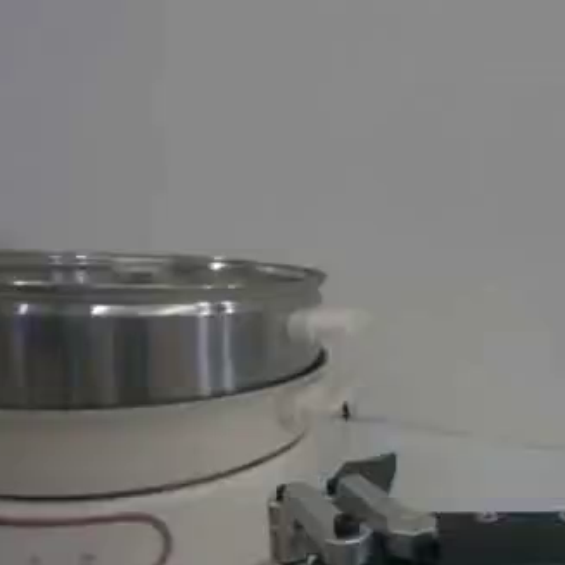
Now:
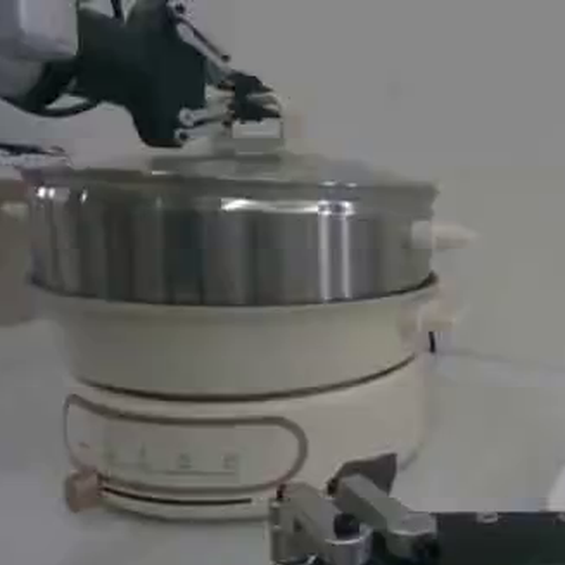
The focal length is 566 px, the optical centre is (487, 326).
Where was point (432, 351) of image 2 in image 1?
[346, 417]
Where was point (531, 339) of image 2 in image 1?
[440, 411]
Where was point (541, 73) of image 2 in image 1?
[449, 160]
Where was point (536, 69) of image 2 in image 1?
[444, 157]
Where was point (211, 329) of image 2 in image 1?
[73, 430]
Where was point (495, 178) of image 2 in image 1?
[405, 256]
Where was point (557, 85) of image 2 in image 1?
[463, 172]
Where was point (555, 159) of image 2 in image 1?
[462, 240]
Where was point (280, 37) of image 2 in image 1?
[201, 112]
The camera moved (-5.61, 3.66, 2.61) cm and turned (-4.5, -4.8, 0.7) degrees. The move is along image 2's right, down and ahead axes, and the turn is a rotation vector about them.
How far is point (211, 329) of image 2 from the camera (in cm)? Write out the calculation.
Match in image 1: (73, 430)
Lens distortion: too large to triangulate
Depth ≈ 33.2 cm
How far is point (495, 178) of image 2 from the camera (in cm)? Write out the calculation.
Match in image 1: (405, 256)
Lens distortion: small
With the camera's turn undone = (405, 256) rotated by (4.5, 4.8, -0.7) degrees = (451, 212)
Disparity in x = 451 − 495 = -44 px
Pixels from centre = 451 − 487 = -36 px
Depth = (focal length × move right − pixels from centre × move ahead) ÷ disparity = (566 × (-5.61) − (-36) × 2.61) ÷ (-44) = (-3175.26 − (-93.96)) ÷ (-44) = -3081.3 ÷ (-44) = 70.0 cm
